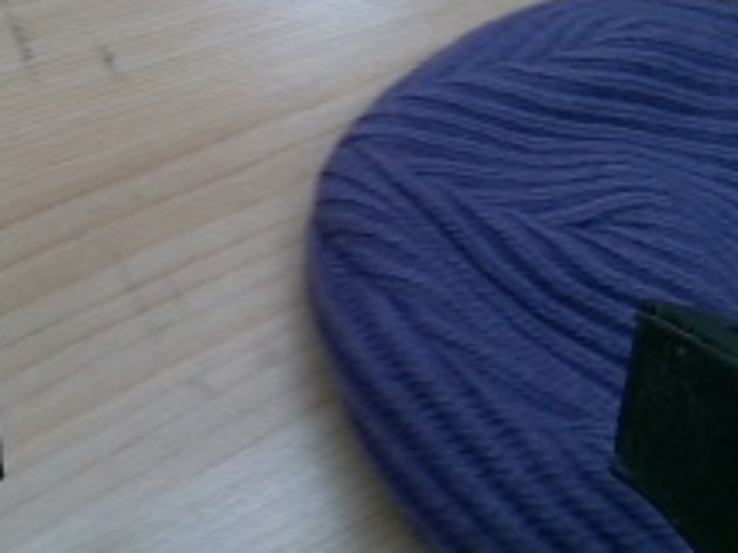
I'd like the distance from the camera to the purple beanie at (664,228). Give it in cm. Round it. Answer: Approximately 19 centimeters.
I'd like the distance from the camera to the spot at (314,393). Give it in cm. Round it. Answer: Approximately 16 centimeters.
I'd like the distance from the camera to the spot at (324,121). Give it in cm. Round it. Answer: Approximately 21 centimeters.
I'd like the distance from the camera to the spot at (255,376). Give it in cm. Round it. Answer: Approximately 16 centimeters.
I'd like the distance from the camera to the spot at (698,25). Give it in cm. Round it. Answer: Approximately 22 centimeters.
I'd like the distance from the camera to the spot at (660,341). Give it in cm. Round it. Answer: Approximately 10 centimeters.
